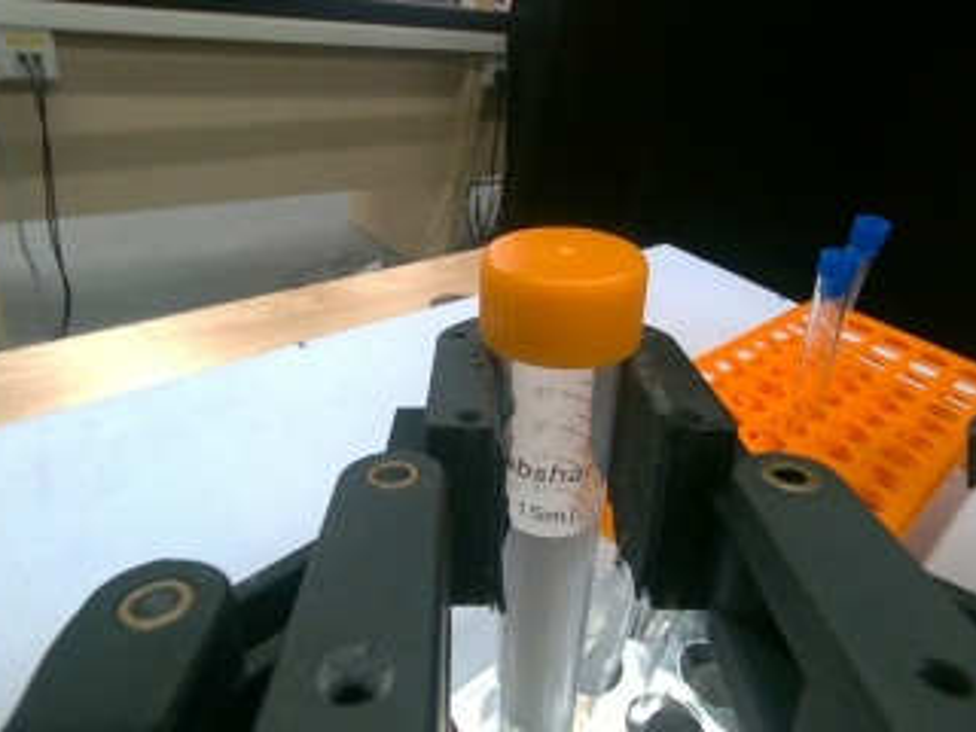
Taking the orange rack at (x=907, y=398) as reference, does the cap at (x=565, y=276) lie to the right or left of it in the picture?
Left.
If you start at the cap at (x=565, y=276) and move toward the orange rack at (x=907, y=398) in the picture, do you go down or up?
Down.
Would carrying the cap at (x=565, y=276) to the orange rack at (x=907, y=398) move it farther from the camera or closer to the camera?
Farther.
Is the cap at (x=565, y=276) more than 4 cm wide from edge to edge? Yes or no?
No.
